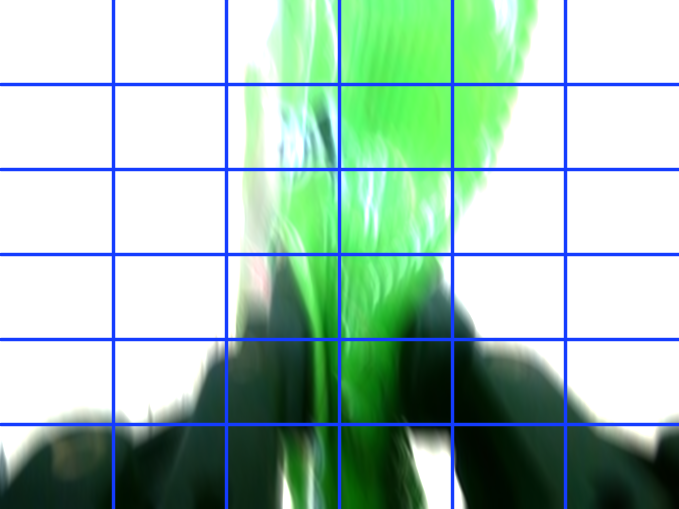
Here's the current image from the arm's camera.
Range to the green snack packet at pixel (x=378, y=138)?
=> ~6.9 centimetres.
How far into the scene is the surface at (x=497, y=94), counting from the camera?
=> ~6.9 centimetres.
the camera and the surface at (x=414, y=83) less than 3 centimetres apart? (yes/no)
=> No.
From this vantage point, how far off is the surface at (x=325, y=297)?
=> ~7.8 centimetres.
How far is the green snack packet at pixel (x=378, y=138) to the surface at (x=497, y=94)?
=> ~1.8 centimetres.
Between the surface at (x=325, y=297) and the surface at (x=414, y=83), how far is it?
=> ~3.6 centimetres.
